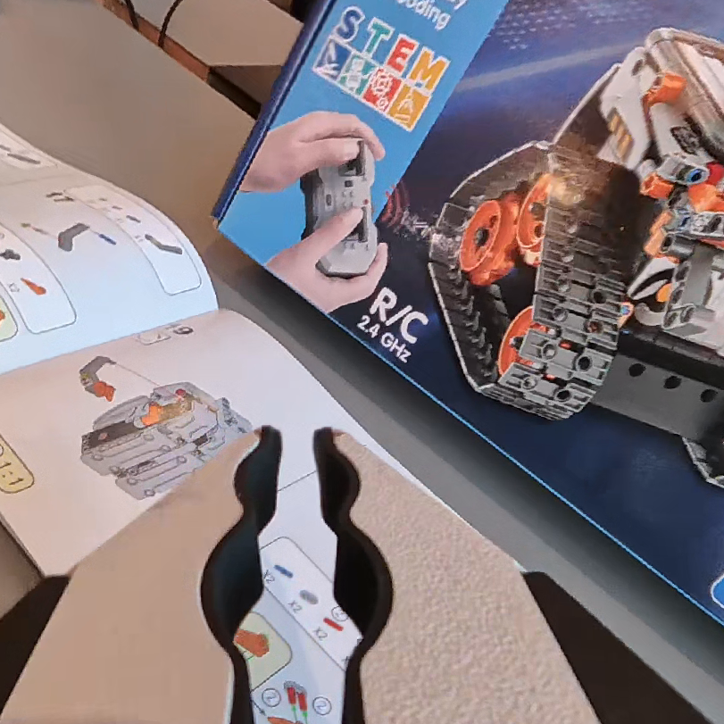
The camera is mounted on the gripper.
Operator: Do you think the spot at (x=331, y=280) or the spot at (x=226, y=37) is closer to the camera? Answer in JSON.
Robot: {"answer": "spot at (x=331, y=280)"}
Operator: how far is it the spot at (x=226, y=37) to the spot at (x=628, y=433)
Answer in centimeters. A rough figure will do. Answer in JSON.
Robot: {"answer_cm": 45}
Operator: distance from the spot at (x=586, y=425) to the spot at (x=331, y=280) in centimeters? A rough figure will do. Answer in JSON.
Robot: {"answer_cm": 10}
